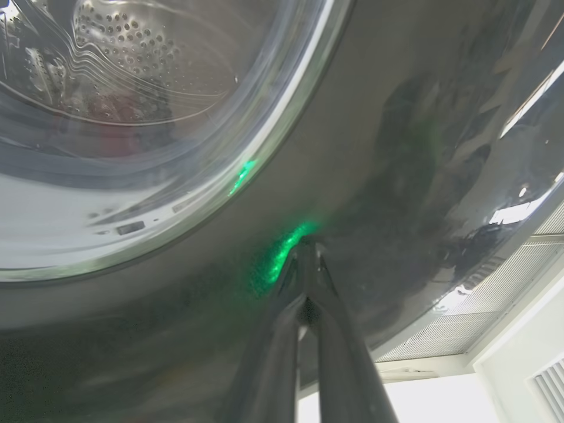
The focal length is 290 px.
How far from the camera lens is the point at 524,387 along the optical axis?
5.980 ft

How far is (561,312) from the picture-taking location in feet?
5.525

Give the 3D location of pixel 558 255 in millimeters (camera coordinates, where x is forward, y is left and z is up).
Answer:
(1729, -1877, -297)

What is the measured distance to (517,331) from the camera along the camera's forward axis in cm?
195.3

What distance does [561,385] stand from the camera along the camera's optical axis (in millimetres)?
1611

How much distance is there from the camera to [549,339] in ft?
5.658

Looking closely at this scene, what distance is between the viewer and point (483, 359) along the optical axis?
2.172 metres

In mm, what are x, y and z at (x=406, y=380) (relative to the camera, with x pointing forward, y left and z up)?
(2154, -1011, -1377)

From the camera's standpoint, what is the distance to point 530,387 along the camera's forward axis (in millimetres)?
1783

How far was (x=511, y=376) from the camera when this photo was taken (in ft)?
6.327

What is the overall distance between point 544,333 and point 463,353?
729mm

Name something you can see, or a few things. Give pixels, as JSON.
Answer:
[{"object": "door", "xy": [400, 145]}]
